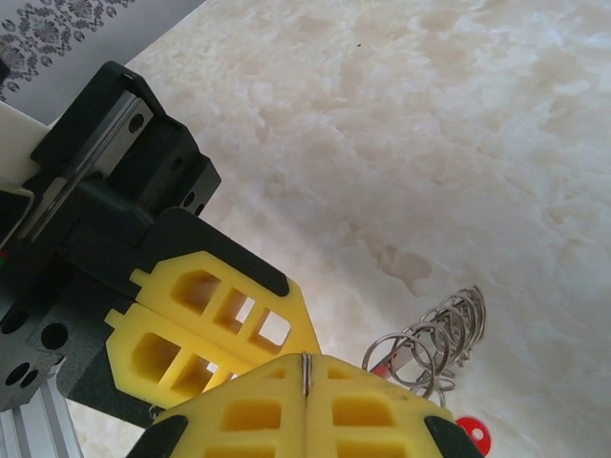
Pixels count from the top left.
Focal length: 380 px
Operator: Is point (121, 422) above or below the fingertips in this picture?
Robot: below
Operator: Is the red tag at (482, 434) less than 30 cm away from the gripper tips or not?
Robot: yep
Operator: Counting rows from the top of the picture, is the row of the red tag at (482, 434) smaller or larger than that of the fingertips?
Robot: larger
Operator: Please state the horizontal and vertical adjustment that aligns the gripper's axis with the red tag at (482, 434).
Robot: 10.2 cm right, then 12.6 cm down
